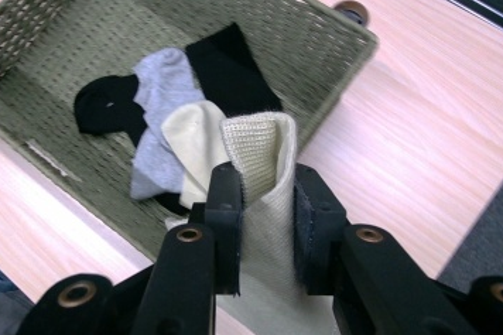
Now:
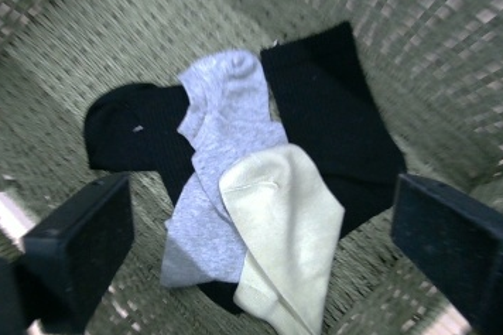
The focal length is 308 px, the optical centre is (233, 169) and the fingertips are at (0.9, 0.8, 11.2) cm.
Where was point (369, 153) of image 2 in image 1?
[257, 101]
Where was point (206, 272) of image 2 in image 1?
[160, 185]
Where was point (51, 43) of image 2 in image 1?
[47, 58]
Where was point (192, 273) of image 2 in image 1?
[151, 187]
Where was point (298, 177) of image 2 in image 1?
[210, 118]
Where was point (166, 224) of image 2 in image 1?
[132, 161]
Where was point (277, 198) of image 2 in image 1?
[197, 130]
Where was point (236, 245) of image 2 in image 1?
[177, 166]
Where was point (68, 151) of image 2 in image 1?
[64, 127]
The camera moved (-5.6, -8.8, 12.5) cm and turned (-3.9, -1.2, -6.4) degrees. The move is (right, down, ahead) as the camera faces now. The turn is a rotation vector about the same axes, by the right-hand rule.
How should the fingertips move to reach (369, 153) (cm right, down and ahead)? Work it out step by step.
Same point in image 1: (257, 101)
Lens distortion: small
With the camera's turn undone = (257, 101) rotated by (3.9, 1.2, 6.4) degrees = (273, 82)
Parallax in x = 273 - 369 = -96 px
Pixels from centre = 273 - 233 = 40 px
Depth = (focal length × move right - pixels from centre × move ahead) / parallax = (308 × (-5.6) - 40 × 12.5) / (-96) = (-1724.8 - 500) / (-96) = -2224.8 / (-96) = 23.2 cm
Right of the camera = (x - centre x) × depth / focal length = (369 - 233) × 23.2 / 308 = 10.2 cm
Down from the camera = (y - centre y) × depth / focal length = (153 - 169) × 23.2 / 308 = -1.2 cm
Offset = (right, down, depth) - fingertips = (10.2, -1.2, 23.2) - (0.9, 0.8, 11.2) = (9.3, -2.0, 12.0) cm
Between the fingers? no
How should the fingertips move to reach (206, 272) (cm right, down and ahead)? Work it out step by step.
Same point in image 1: (160, 185)
Lens distortion: small
With the camera's turn undone = (160, 185) rotated by (3.9, 1.2, 6.4) degrees = (167, 156)
Parallax in y = 156 - 272 = -116 px
Pixels from centre = 156 - 169 = -13 px
Depth = (focal length × move down - pixels from centre × move ahead) / parallax = (308 × (-8.8) - (-13) × 12.5) / (-116) = (-2710.4 - (-162.5)) / (-116) = -2547.9 / (-116) = 22.0 cm
Right of the camera = (x - centre x) × depth / focal length = (206 - 233) × 22.0 / 308 = -1.9 cm
Down from the camera = (y - centre y) × depth / focal length = (272 - 169) × 22.0 / 308 = 7.4 cm
Offset = (right, down, depth) - fingertips = (-1.9, 7.4, 22.0) - (0.9, 0.8, 11.2) = (-2.8, 6.6, 10.8) cm
Between the fingers? no
